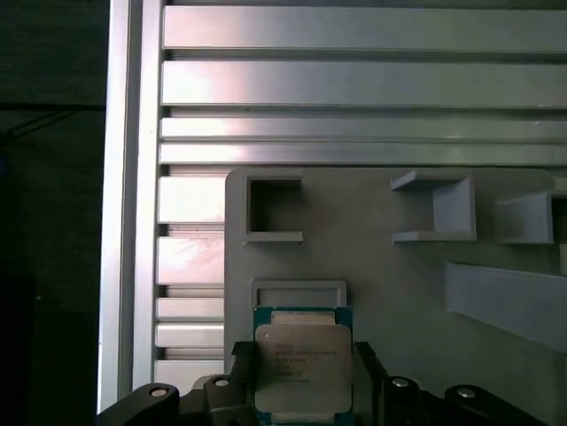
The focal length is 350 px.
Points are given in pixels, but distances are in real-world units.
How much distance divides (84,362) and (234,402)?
116.1 cm

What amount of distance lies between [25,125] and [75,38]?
35.0cm

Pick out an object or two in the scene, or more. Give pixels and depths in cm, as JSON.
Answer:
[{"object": "cpu", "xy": [305, 366], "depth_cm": 15.1}]

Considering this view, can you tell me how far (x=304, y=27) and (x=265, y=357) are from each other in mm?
213

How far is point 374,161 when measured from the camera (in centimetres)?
23.6

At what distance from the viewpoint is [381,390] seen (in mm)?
113

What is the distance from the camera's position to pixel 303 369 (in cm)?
15.0

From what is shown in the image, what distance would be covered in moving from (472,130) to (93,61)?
1.217 metres

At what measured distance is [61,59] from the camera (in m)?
1.112

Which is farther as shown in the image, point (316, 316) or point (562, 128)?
point (562, 128)

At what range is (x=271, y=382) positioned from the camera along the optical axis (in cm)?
15.1

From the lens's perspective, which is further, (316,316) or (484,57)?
(484,57)

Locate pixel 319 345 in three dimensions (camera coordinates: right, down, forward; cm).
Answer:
(1.6, 5.6, 15.2)

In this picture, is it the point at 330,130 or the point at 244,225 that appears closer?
the point at 244,225

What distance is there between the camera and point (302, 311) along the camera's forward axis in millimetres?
160

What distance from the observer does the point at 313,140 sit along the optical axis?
23.8 centimetres

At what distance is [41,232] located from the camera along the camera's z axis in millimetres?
1060

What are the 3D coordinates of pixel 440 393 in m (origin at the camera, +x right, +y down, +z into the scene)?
(0.101, 0.112, 0.220)
